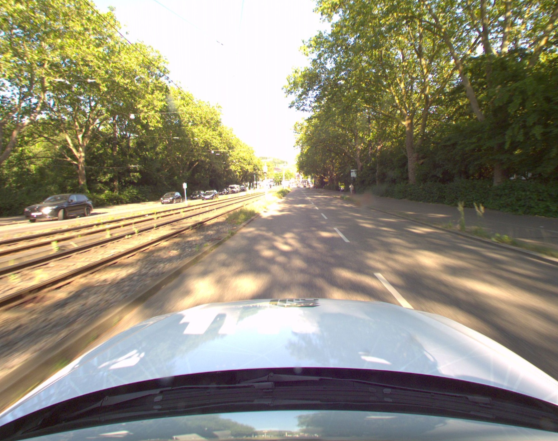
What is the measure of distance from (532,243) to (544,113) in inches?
242

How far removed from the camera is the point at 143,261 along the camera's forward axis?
21.4 feet

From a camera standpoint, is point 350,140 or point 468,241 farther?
point 350,140

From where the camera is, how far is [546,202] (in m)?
11.2

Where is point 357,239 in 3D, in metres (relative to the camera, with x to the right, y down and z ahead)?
(2.26, 0.53, 8.78)

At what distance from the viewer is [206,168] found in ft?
255

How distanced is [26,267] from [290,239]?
601 centimetres

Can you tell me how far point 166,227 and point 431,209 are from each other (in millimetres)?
13619

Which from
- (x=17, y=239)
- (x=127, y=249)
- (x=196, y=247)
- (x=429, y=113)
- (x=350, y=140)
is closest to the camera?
(x=196, y=247)

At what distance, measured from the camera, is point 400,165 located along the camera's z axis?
26.7 metres

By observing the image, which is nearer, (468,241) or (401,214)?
(468,241)

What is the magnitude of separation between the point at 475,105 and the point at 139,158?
126 feet

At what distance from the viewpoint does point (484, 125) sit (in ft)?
42.6

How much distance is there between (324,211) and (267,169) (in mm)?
8818

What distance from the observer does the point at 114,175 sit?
37.1 meters

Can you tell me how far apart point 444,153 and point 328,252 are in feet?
50.9

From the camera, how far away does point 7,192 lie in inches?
937

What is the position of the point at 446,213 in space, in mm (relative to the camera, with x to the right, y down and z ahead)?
(8151, -371, 14491)

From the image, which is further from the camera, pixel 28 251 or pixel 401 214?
pixel 401 214

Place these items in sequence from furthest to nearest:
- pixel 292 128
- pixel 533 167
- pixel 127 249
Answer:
pixel 292 128 > pixel 533 167 > pixel 127 249

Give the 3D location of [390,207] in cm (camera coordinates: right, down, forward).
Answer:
(726, -87, 1940)

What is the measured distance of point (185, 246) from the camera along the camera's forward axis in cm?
812

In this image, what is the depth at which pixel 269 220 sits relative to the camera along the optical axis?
14142 millimetres
